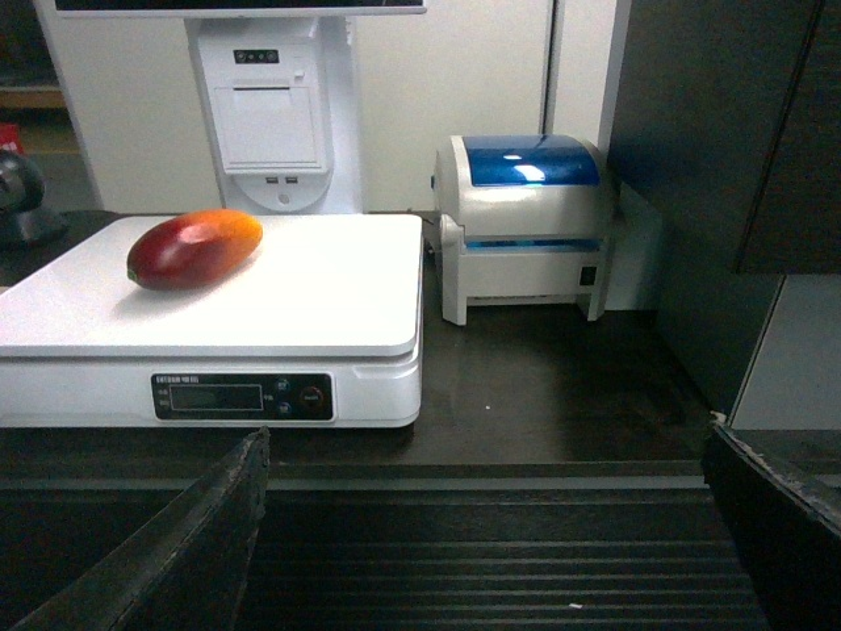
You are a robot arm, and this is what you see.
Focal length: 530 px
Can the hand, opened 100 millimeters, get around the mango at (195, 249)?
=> yes
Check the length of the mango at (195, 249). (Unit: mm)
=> 114
